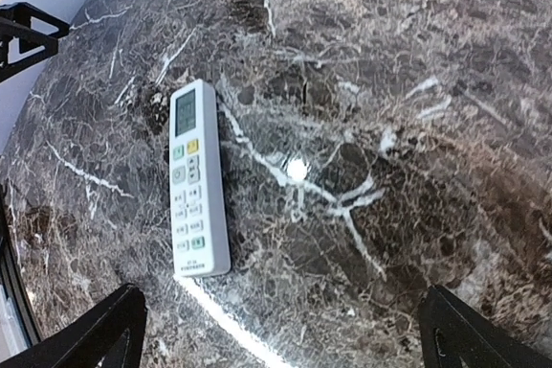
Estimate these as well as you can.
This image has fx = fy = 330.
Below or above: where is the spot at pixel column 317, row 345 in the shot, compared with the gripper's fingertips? Below.
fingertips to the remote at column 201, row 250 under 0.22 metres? Yes.
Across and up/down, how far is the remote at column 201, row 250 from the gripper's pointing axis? Left by 0.052 metres, then down by 0.058 metres.
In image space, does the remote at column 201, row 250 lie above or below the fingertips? Above.
